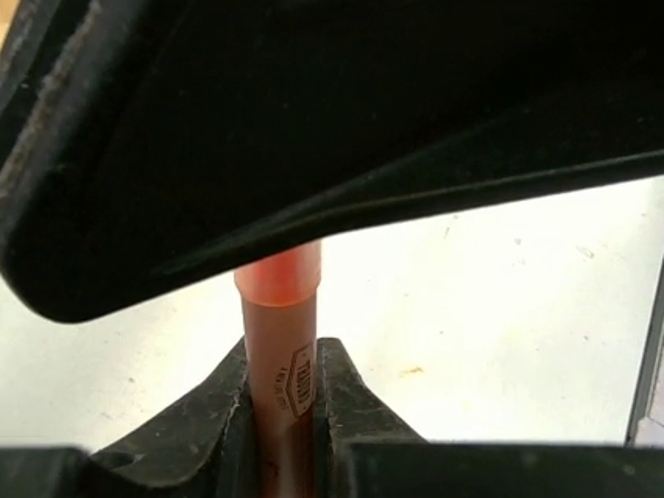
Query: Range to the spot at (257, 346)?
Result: 9.8cm
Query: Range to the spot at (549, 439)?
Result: 37.8cm
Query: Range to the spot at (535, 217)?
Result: 45.6cm
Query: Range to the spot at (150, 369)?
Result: 35.4cm
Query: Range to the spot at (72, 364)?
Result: 34.8cm
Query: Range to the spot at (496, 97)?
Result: 6.5cm
